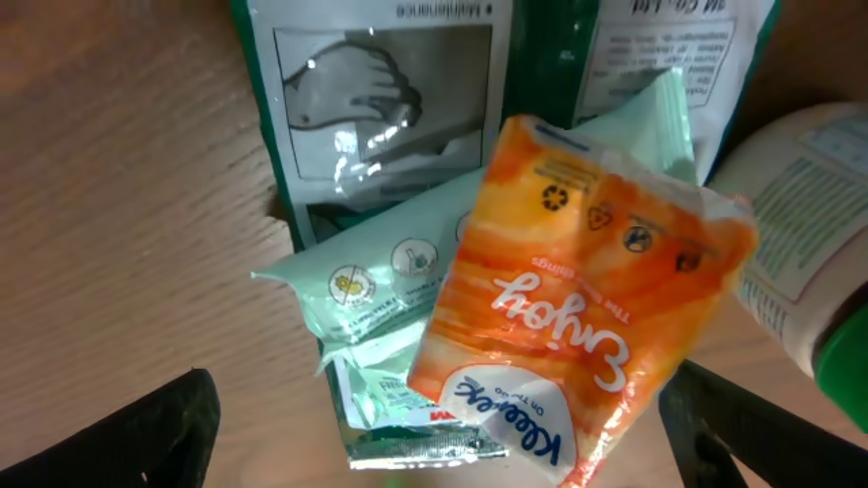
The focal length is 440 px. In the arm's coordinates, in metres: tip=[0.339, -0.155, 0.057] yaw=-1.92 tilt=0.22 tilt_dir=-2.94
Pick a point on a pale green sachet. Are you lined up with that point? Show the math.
Pale green sachet: at (393, 271)
Going straight down, the gripper lands at: (425, 375)
Offset right in the picture ≈ -0.006 m
Offset up in the picture ≈ 0.006 m
Picture right, in the arm's axes = (cos(yaw), sin(yaw)) = (cos(-1.92), sin(-1.92)) = (-0.342, -0.940)
Picture up, in the arm's axes = (-sin(yaw), cos(yaw)) = (0.940, -0.342)
Move = offset right × picture right + offset up × picture up = -0.006 × (-0.342, -0.940) + 0.006 × (0.940, -0.342) = (0.008, 0.004) m
New position = tip + move = (0.339, -0.155) + (0.008, 0.004) = (0.347, -0.151) m
Length of the move = √(0.008² + 0.004²) = 0.009 m
Lined up (within 0.02 m)? 0.009 < 0.02, so yes
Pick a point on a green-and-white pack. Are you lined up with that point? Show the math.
Green-and-white pack: at (380, 82)
Going straight down, the gripper lands at: (425, 375)
Offset right in the picture ≈ -0.006 m
Offset up in the picture ≈ 0.052 m
Picture right, in the arm's axes = (cos(yaw), sin(yaw)) = (cos(-1.92), sin(-1.92)) = (-0.342, -0.940)
Picture up, in the arm's axes = (-sin(yaw), cos(yaw)) = (0.940, -0.342)
Move = offset right × picture right + offset up × picture up = -0.006 × (-0.342, -0.940) + 0.052 × (0.940, -0.342) = (0.051, -0.012) m
New position = tip + move = (0.339, -0.155) + (0.051, -0.012) = (0.390, -0.167) m
Length of the move = √(0.051² + (-0.012)²) = 0.052 m
Lined up (within 0.02 m)? 0.052 ≥ 0.02, so no
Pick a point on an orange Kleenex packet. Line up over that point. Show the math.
Orange Kleenex packet: at (583, 298)
Going straight down, the gripper lands at: (425, 375)
Offset right in the picture ≈ 0.032 m
Offset up in the picture ≈ 0.022 m
Picture right, in the arm's axes = (cos(yaw), sin(yaw)) = (cos(-1.92), sin(-1.92)) = (-0.342, -0.940)
Picture up, in the arm's axes = (-sin(yaw), cos(yaw)) = (0.940, -0.342)
Move = offset right × picture right + offset up × picture up = 0.032 × (-0.342, -0.940) + 0.022 × (0.940, -0.342) = (0.010, -0.038) m
New position = tip + move = (0.339, -0.155) + (0.010, -0.038) = (0.349, -0.193) m
Length of the move = √(0.010² + (-0.038)²) = 0.039 m
Lined up before moving (within 0.02 m)? 0.039 ≥ 0.02, so no
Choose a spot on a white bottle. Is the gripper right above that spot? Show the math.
White bottle: at (800, 204)
Going straight down, the gripper lands at: (425, 375)
Offset right in the picture ≈ 0.100 m
Offset up in the picture ≈ 0.026 m
Picture right, in the arm's axes = (cos(yaw), sin(yaw)) = (cos(-1.92), sin(-1.92)) = (-0.342, -0.940)
Picture up, in the arm's axes = (-sin(yaw), cos(yaw)) = (0.940, -0.342)
Move = offset right × picture right + offset up × picture up = 0.100 × (-0.342, -0.940) + 0.026 × (0.940, -0.342) = (-0.010, -0.103) m
New position = tip + move = (0.339, -0.155) + (-0.010, -0.103) = (0.329, -0.258) m
Length of the move = √((-0.010)² + (-0.103)²) = 0.103 m
Lined up (within 0.02 m)? 0.103 ≥ 0.02, so no
